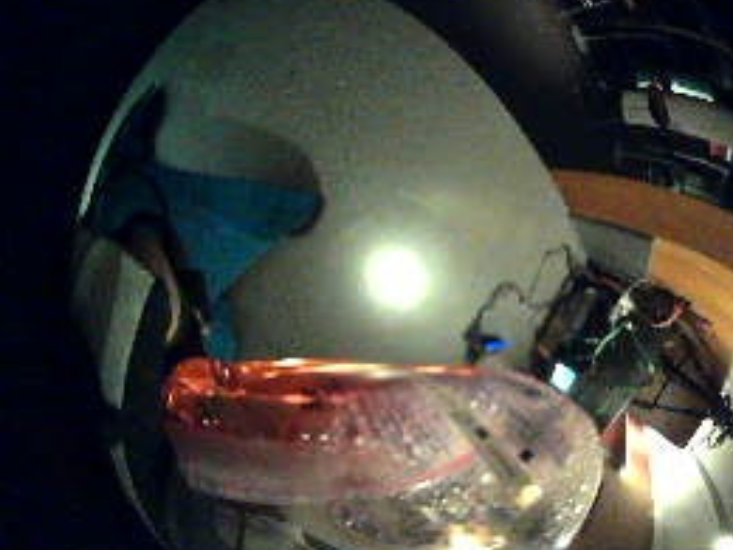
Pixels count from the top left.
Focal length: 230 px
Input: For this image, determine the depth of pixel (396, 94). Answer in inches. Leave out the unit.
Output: 8.1
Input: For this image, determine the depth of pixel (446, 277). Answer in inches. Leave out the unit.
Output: 12.1
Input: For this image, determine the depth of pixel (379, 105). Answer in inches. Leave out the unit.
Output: 8.2
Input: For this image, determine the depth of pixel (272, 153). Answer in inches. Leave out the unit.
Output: 8.1
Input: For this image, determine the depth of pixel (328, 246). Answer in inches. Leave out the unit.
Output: 10.2
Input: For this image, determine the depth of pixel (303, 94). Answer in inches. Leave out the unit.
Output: 7.4
